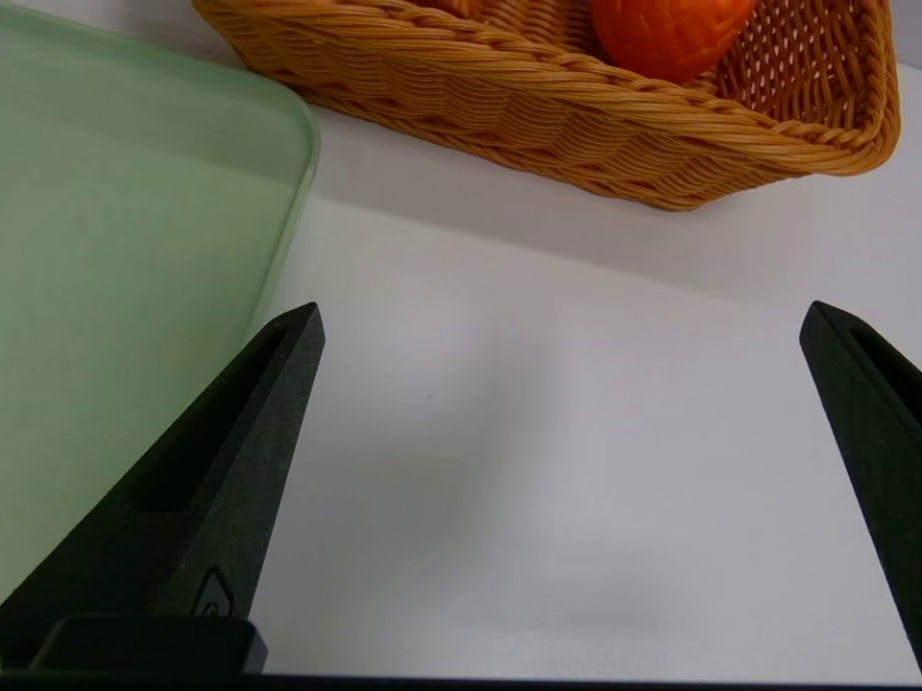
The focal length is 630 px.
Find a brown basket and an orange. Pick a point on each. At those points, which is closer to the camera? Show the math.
Brown basket: at (495, 84), depth: about 21.3 cm
Orange: at (666, 36), depth: about 27.3 cm
Compare the depths: 21.3 < 27.3
Closer to the camera: brown basket
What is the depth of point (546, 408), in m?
0.250
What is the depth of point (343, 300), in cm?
24.7
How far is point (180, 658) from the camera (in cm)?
5.5
